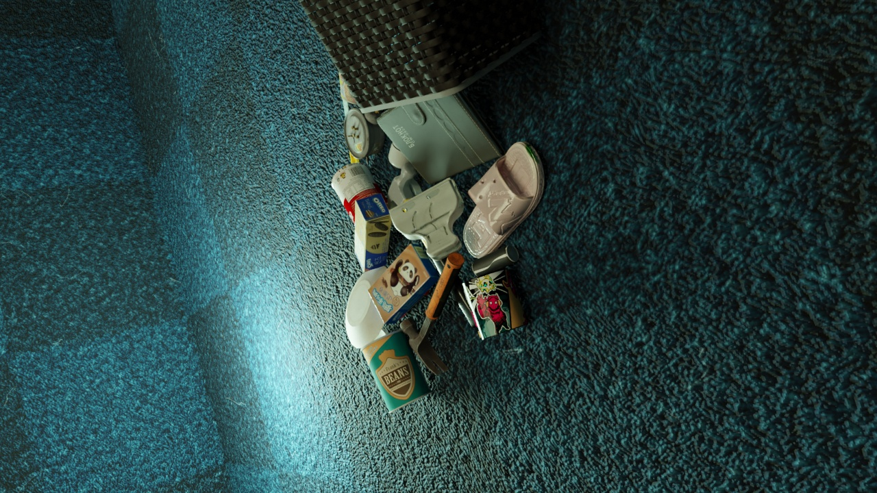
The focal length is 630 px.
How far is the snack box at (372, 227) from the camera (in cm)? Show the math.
Edge pixels: (372, 194), (373, 269)
Real size across the line of sight ≈ 15.3 cm
Size in the image = √((373 - 372)² + (269 - 194)²) = 75 px
Depth = focal length · real size / size in the image = 630 · 15.3 / 75 = 128.5 cm
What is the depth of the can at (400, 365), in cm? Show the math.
Edge pixels: (381, 337), (410, 402)
Real size across the line of sight ≈ 14.8 cm
Size in the image = √((410 - 381)² + (402 - 337)²) = 71 px
Depth = focal length · real size / size in the image = 630 · 14.8 / 71 = 131.3 cm
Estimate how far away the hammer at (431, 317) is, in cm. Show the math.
Edge pixels: (454, 252), (436, 375)
Real size across the line of sight ≈ 23.1 cm
Size in the image = √((454 - 436)² + (375 - 252)²) = 124 px
Depth = focal length · real size / size in the image = 630 · 23.1 / 124 = 117.4 cm
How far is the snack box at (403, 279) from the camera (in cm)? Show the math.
Edge pixels: (378, 311), (430, 260)
Real size across the line of sight ≈ 14.6 cm
Size in the image = √((430 - 378)² + (311 - 260)²) = 73 px
Depth = focal length · real size / size in the image = 630 · 14.6 / 73 = 126.0 cm
